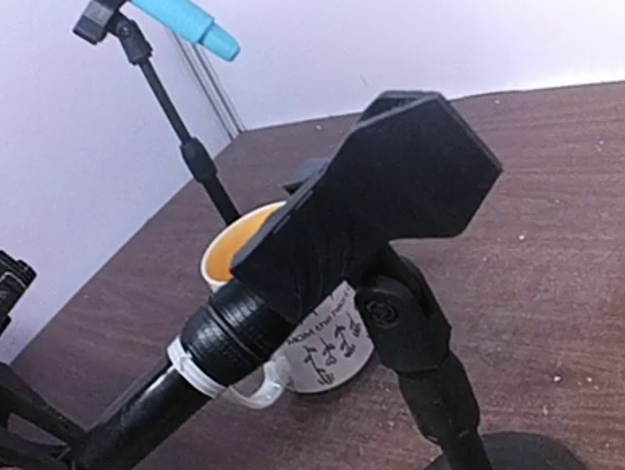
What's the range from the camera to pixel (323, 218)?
14.4 cm
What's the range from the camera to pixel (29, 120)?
73.1 cm
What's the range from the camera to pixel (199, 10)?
45.1 cm
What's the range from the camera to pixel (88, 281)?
75.2 cm
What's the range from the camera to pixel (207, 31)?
45.6 cm
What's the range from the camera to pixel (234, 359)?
24.8 cm
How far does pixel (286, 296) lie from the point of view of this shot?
15.4 cm
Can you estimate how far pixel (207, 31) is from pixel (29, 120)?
42.8 cm
